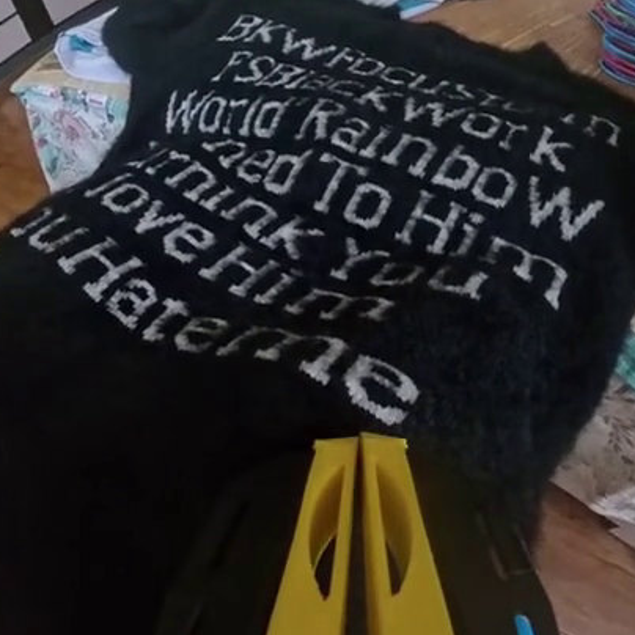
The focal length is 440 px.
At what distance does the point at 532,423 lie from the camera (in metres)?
0.261

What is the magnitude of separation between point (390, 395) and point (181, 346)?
0.142 metres

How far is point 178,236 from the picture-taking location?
363 millimetres

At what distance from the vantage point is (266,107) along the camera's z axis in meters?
0.476

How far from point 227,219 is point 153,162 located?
0.115 m

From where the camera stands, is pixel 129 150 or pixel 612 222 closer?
pixel 612 222

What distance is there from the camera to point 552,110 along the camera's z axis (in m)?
0.436

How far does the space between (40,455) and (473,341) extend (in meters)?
0.268

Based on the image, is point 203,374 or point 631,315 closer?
point 203,374

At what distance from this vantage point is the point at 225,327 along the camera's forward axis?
293 mm

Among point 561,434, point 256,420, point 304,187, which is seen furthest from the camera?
point 304,187

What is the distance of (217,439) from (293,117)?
14.33 inches

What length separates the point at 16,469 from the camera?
0.668 feet

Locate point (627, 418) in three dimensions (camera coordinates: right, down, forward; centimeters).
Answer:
(35.7, 9.6, 41.7)

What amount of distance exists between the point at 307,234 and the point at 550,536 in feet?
2.736

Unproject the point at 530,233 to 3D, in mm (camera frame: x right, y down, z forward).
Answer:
(180, -81, 358)

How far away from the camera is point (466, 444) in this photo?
223mm

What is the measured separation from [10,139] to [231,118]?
2.303m

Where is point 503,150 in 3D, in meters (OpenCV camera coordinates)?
(0.172, -0.170, 0.398)

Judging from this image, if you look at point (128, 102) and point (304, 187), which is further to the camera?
point (128, 102)

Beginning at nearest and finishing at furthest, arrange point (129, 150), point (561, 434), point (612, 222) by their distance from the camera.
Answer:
point (561, 434) → point (612, 222) → point (129, 150)

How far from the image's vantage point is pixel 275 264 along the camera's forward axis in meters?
0.363

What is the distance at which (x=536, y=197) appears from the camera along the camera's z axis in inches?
14.49
